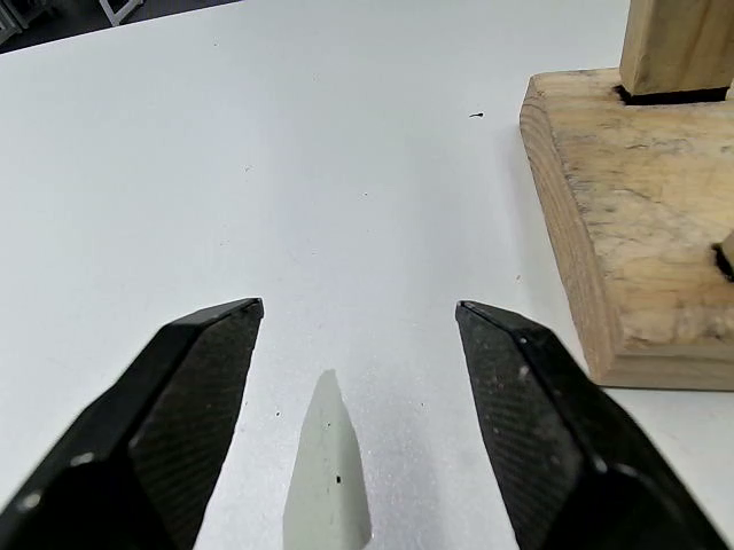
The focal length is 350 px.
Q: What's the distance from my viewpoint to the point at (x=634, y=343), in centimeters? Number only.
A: 9
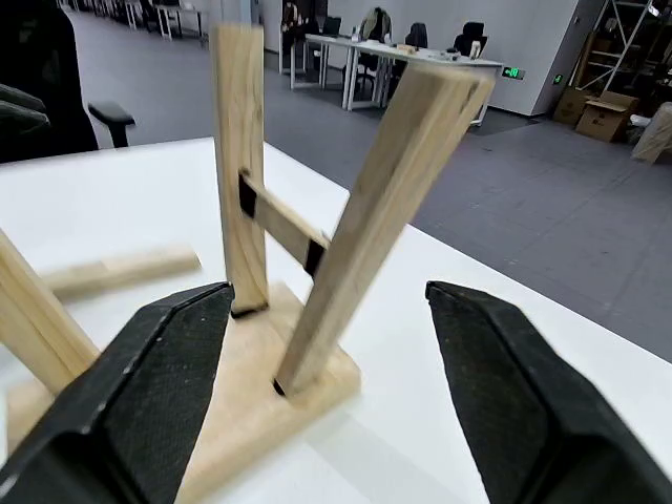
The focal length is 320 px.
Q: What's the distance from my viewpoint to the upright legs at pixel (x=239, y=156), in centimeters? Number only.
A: 26
